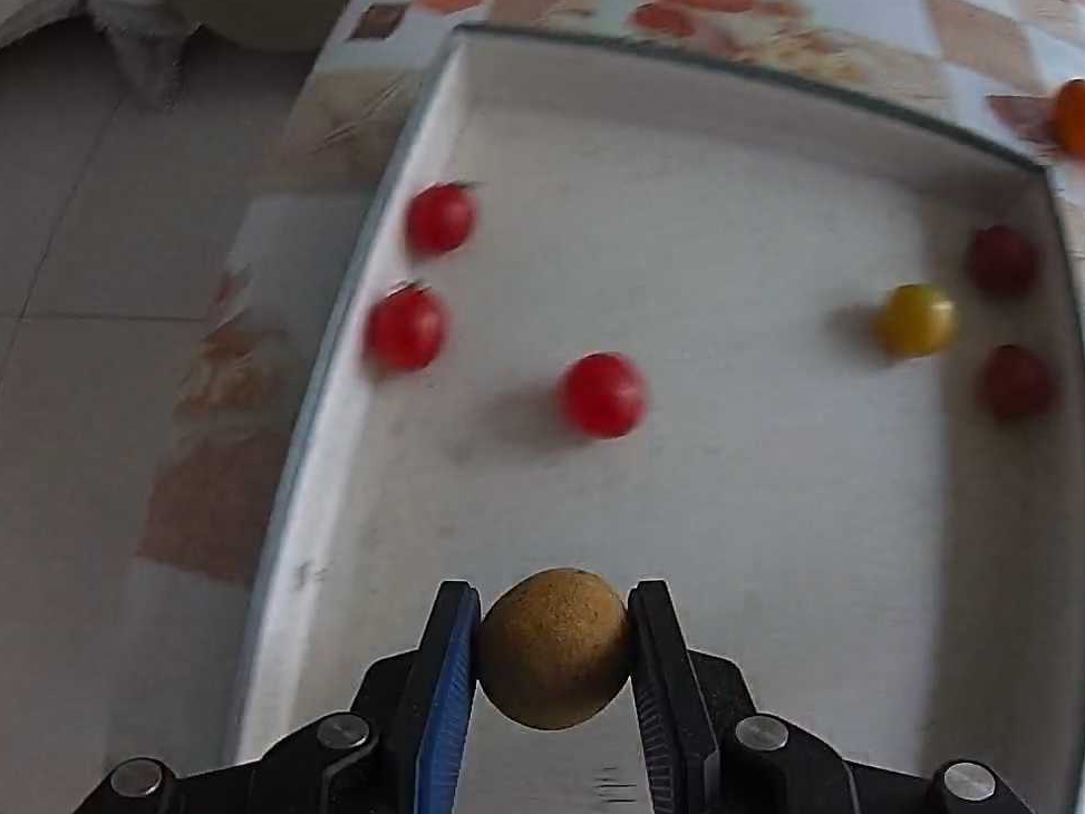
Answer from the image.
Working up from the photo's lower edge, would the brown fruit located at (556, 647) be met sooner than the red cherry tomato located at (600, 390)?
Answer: yes
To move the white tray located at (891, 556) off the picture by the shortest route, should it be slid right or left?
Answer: right
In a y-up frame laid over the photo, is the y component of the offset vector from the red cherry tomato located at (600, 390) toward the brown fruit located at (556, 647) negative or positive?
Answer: negative
